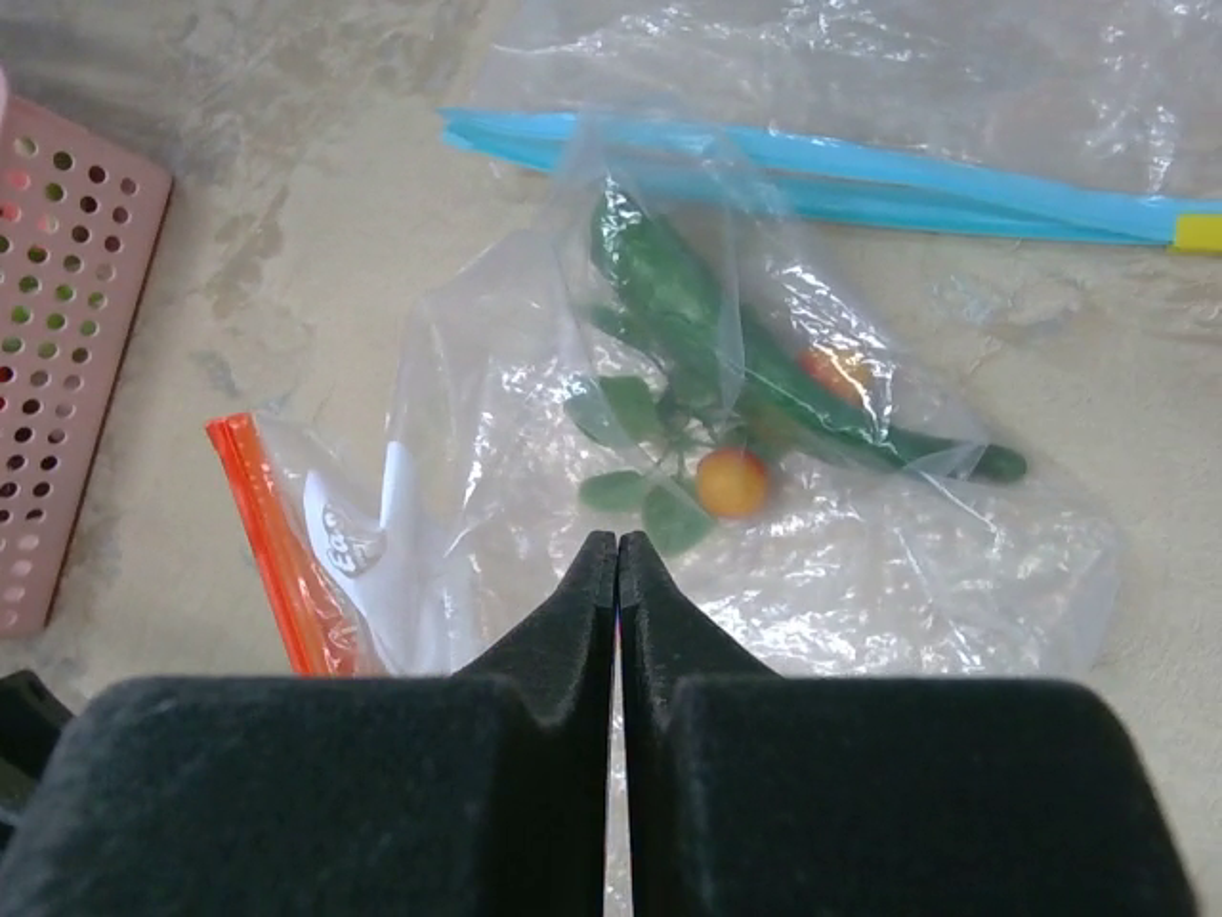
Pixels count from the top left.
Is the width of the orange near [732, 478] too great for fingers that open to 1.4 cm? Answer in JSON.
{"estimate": true}
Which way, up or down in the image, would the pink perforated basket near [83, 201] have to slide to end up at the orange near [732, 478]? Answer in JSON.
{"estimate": "down"}
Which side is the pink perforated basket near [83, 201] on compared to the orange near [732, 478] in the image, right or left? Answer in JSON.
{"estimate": "left"}
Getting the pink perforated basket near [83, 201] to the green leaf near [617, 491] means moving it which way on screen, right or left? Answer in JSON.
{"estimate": "right"}
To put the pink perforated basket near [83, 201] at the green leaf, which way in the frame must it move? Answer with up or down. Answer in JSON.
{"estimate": "down"}
